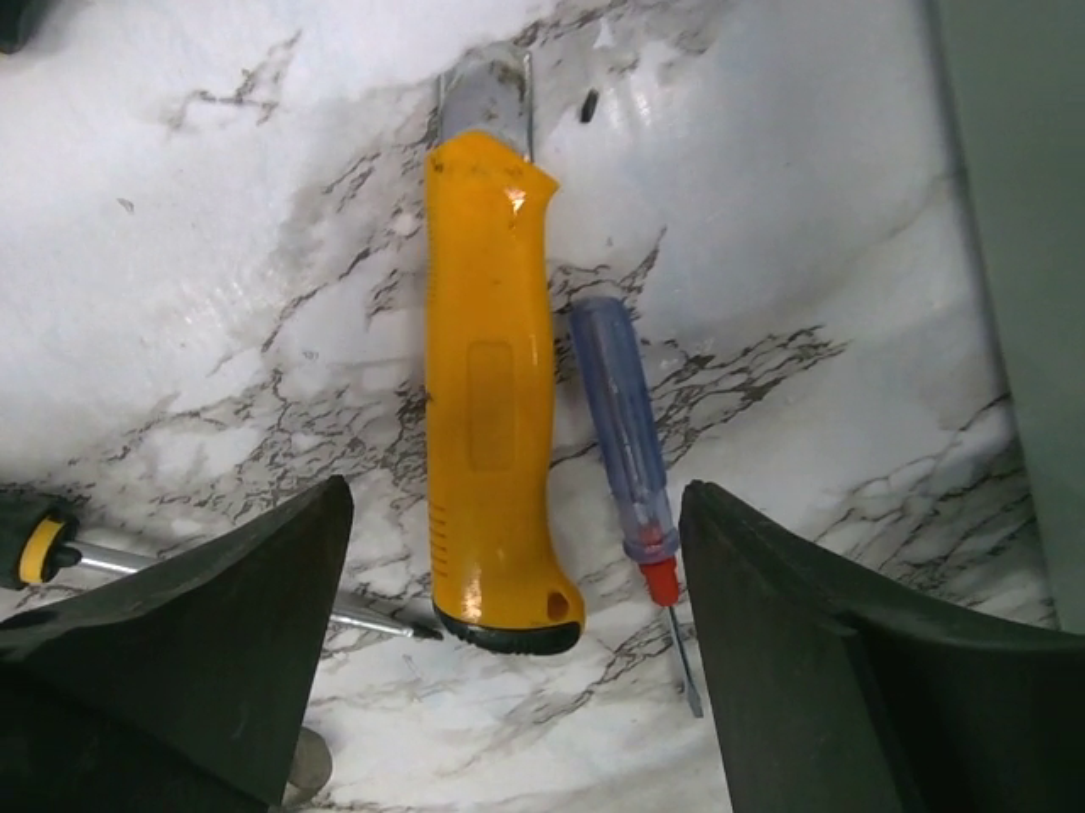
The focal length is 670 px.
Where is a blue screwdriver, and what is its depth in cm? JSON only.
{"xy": [604, 337], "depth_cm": 15.2}
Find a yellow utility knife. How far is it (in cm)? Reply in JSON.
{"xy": [502, 591], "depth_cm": 16.3}
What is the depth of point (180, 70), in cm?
13.8
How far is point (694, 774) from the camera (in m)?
0.22
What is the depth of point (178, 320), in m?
0.16
